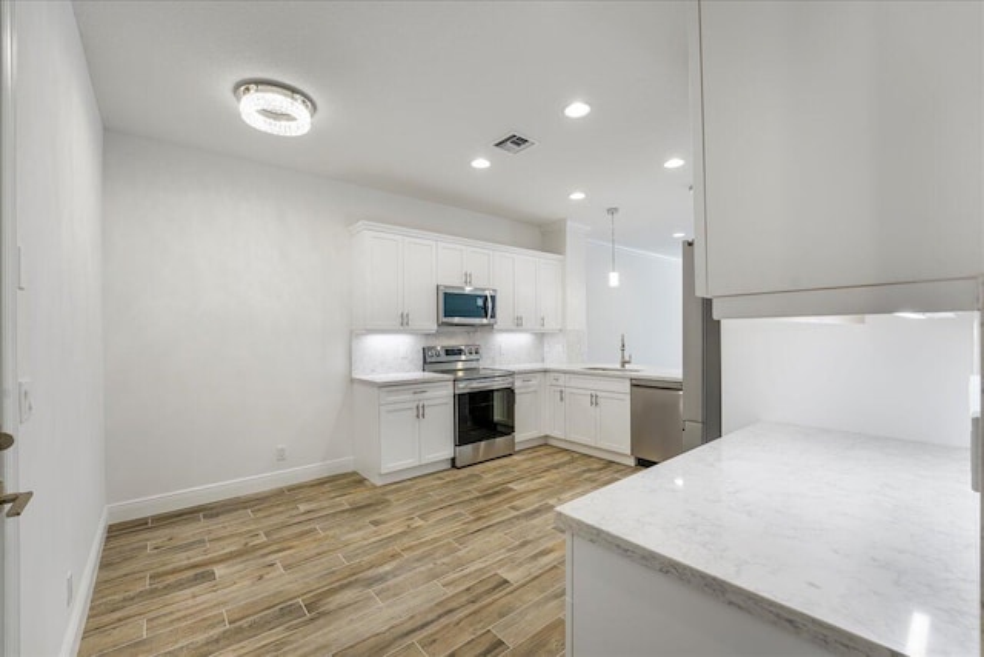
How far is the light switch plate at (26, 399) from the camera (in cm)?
124.7
